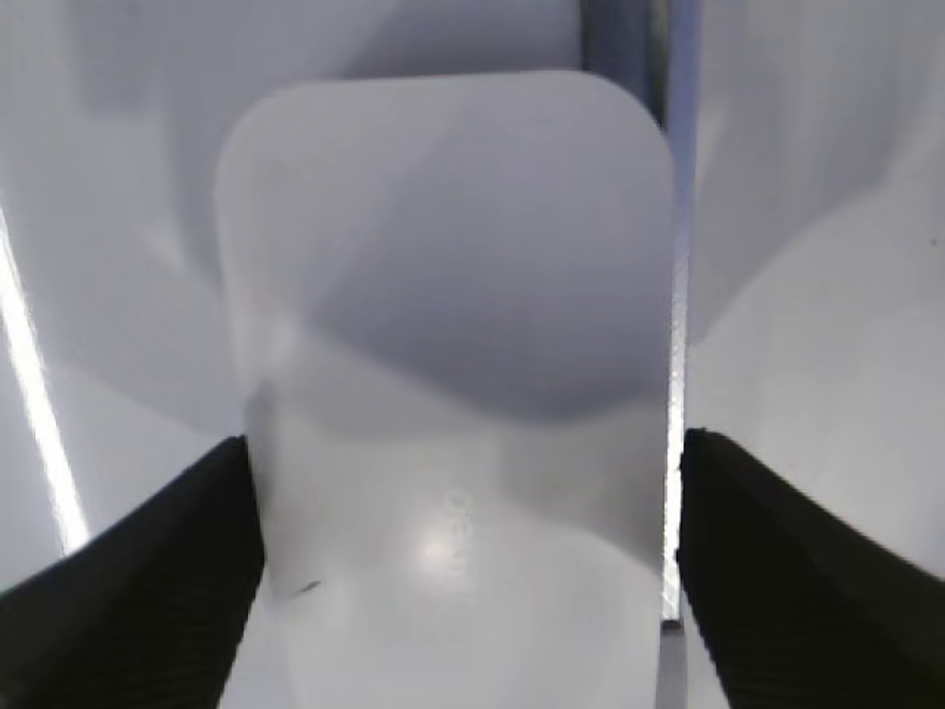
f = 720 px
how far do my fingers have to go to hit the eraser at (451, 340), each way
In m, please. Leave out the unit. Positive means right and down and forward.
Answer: (-0.003, -0.029, -0.006)
